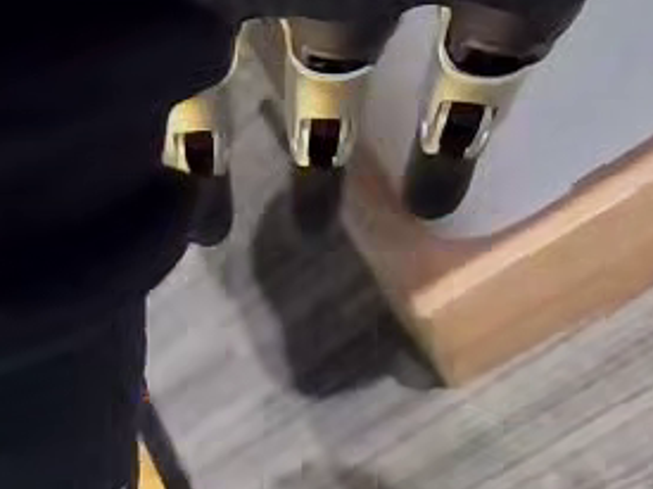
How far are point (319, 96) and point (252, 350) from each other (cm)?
54.3

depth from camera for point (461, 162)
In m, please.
0.165

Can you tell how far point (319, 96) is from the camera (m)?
0.163

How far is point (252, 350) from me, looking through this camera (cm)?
68.7

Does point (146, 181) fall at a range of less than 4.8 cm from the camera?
nope

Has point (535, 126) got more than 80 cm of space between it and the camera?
nope

